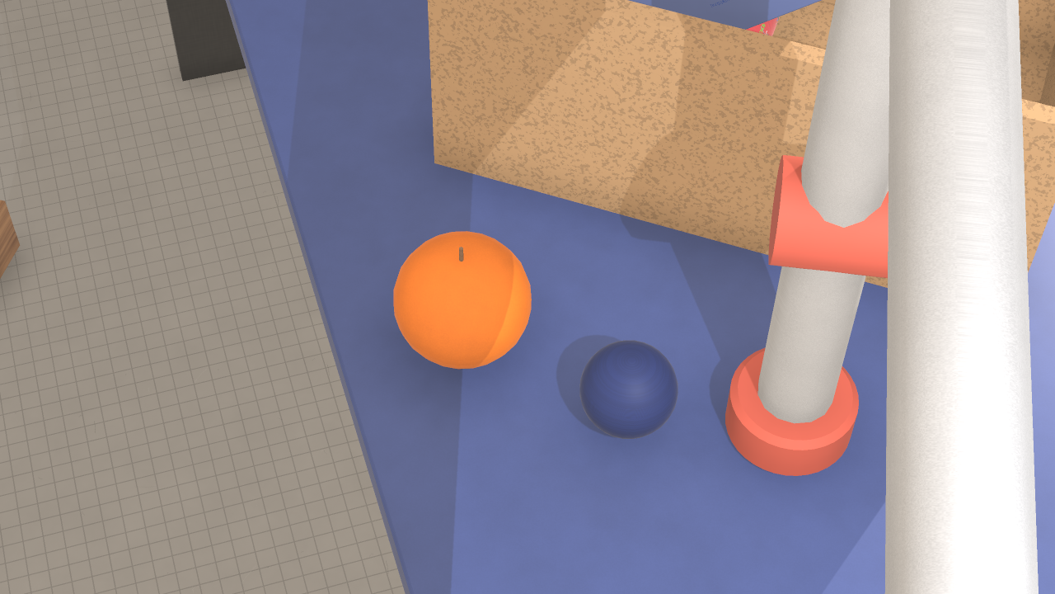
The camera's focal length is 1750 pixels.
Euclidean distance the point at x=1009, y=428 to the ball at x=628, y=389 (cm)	48.2
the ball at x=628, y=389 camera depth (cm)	98.1
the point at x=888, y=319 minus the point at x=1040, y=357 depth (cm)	-52.1
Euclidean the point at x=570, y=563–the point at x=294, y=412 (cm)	102.8
